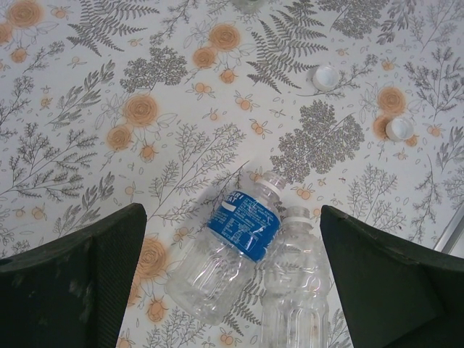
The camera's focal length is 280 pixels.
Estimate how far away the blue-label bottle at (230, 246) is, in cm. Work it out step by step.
True size ≈ 16.5 cm
Opposite edges: (187, 312), (278, 176)
Size in the image = √((278 - 187)² + (312 - 176)²) = 164 px
Distance = focal length · true size / size in the image = 280 · 16.5 / 164 = 28.2 cm
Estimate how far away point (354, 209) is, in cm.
34.4
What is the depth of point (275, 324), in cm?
31.0
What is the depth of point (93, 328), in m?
0.10
